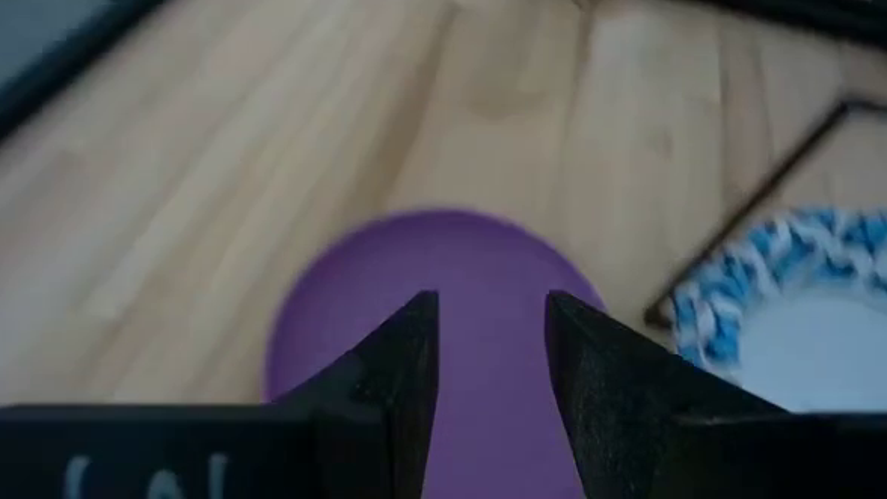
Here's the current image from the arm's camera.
* **remaining stroke from the jaw tips to the blue-rimmed plate at pixel x=806, y=308:** 107 mm
* **the purple plate at pixel x=457, y=252 offset left or right of the fingertips:** left by 10 mm
* **the blue-rimmed plate at pixel x=806, y=308 horizontal side vs hand:** right
* **the purple plate at pixel x=457, y=252 camera distance:** 326 mm
